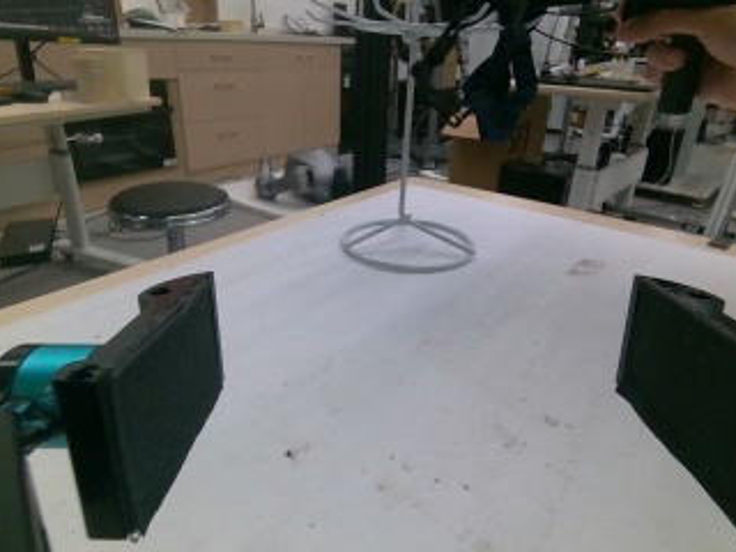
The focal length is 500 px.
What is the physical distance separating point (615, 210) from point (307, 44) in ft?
6.950

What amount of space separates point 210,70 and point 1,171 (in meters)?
1.415

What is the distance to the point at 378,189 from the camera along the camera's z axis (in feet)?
2.421

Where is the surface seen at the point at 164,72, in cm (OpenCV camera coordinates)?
(-105.4, -105.6, 258.0)

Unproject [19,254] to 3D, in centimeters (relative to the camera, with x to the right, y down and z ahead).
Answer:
(-134.4, -8.5, 191.9)

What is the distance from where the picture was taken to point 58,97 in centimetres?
148.9

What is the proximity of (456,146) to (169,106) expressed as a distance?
1554 millimetres

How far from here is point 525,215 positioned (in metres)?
0.626

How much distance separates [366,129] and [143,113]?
5.286ft

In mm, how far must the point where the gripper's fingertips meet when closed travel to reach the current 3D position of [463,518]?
153

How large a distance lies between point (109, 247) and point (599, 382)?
7.175 feet

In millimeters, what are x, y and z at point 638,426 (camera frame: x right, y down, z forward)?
(153, 85, 281)

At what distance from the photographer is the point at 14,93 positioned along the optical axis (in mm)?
1410

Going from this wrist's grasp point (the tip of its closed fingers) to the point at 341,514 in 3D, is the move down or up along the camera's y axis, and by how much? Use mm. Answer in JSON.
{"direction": "down", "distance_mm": 100}

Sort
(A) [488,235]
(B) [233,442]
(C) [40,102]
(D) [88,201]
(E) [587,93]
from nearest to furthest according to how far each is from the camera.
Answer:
1. (B) [233,442]
2. (A) [488,235]
3. (C) [40,102]
4. (E) [587,93]
5. (D) [88,201]

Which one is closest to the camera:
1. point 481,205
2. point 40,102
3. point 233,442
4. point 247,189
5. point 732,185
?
point 233,442

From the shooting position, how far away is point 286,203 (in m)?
2.606

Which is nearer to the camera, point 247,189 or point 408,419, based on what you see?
point 408,419

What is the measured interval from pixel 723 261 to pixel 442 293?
32.4 cm

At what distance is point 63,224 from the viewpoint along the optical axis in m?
2.222

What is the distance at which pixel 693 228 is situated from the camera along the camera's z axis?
2368 mm

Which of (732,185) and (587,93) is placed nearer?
(587,93)

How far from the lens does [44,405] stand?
7.0 centimetres

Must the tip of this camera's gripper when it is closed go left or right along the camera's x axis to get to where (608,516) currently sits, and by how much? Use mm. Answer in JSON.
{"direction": "right", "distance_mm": 100}

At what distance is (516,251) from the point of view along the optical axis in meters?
0.513

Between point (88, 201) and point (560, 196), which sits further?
point (88, 201)

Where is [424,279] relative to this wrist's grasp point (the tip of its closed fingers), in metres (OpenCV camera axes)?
(0.040, -0.004, 0.332)
